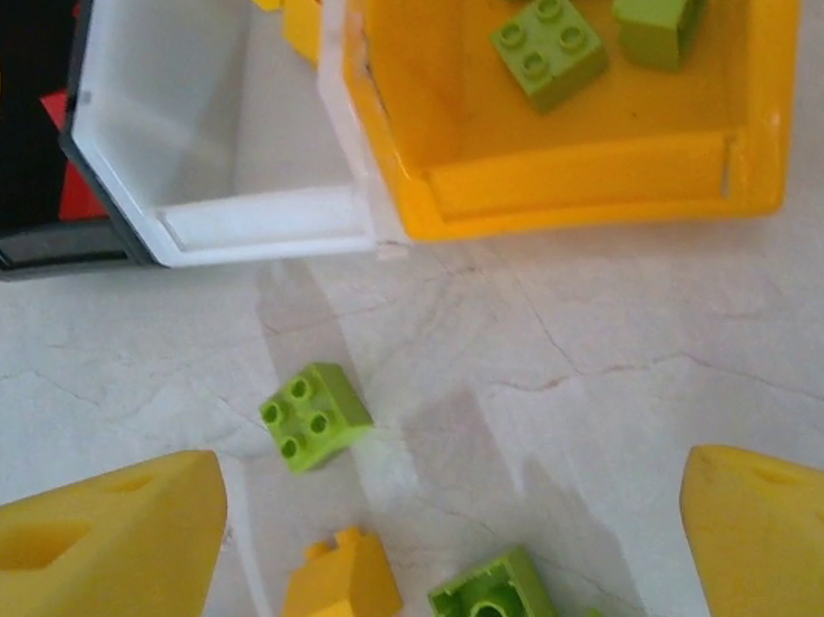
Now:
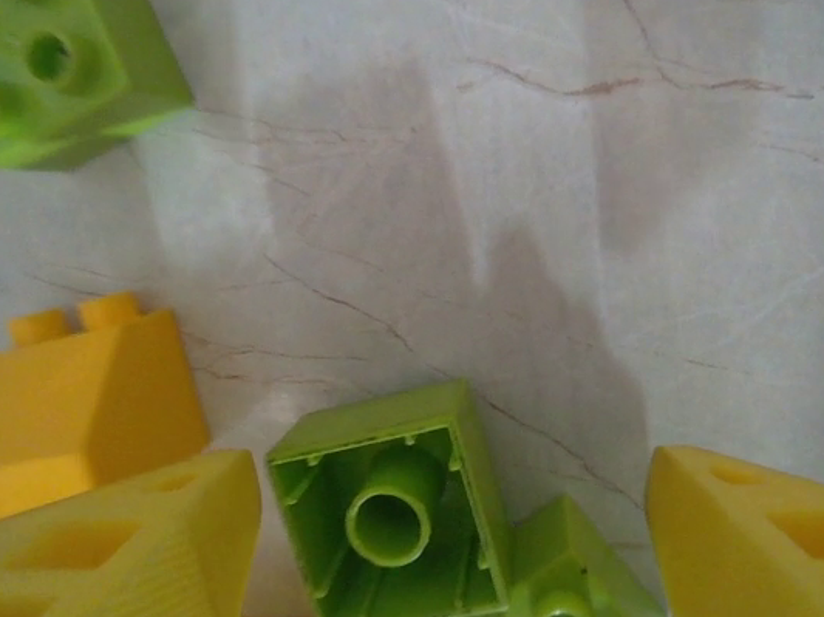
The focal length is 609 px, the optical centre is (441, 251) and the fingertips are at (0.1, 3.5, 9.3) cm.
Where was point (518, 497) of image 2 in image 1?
[566, 610]
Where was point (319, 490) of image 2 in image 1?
[456, 611]
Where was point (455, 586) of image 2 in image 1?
out of view
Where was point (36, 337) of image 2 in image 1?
[317, 554]
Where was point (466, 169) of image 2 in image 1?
[500, 434]
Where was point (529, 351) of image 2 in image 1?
[552, 524]
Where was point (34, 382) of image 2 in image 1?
[322, 574]
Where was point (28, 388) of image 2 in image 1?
[319, 578]
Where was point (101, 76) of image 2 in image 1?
[337, 424]
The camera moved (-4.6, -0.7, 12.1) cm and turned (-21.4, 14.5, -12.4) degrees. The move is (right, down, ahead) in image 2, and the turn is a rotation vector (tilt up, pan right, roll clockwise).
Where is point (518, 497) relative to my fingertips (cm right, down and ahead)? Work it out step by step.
Match in image 1: (566, 610)
Lens distortion: small
Corrected for the turn = (566, 610) rotated by (21.4, -14.5, 12.4) degrees = (357, 348)
Disparity in x = 357 - 518 = -161 px
Pixels from centre = 357 - 441 = -84 px
Depth = (focal length * move right - pixels from centre * move ahead) / disparity = (609 * (-4.6) - (-84) * 12.1) / (-161) = (-2801.4 - (-1016.4)) / (-161) = -1785 / (-161) = 11.1 cm
Right of the camera = (x - centre x) * depth / focal length = (518 - 441) * 11.1 / 609 = 1.4 cm
Down from the camera = (y - centre y) * depth / focal length = (497 - 251) * 11.1 / 609 = 4.5 cm
From the fingertips = (right, down, depth) - fingertips = (1.4, 4.5, 11.1) - (0.1, 3.5, 9.3) = (1.3, 1.0, 1.8) cm
If I closed now, would that point be between the fingertips? maybe
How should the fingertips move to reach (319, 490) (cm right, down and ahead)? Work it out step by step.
Match in image 1: (456, 611)
Lens distortion: small
Corrected for the turn = (456, 611) rotated by (21.4, -14.5, 12.4) degrees = (259, 337)
Disparity in y = 337 - 490 = -153 px
Pixels from centre = 337 - 251 = 86 px
Depth = (focal length * move down - pixels from centre * move ahead) / disparity = (609 * (-0.7) - 86 * 12.1) / (-153) = (-426.3 - 1040.6) / (-153) = -1466.9 / (-153) = 9.6 cm
Right of the camera = (x - centre x) * depth / focal length = (319 - 441) * 9.6 / 609 = -1.9 cm
Down from the camera = (y - centre y) * depth / focal length = (490 - 251) * 9.6 / 609 = 3.8 cm
From the fingertips = (right, down, depth) - fingertips = (-1.9, 3.8, 9.6) - (0.1, 3.5, 9.3) = (-2.0, 0.3, 0.3) cm
If I closed now, would that point be between the fingertips? maybe
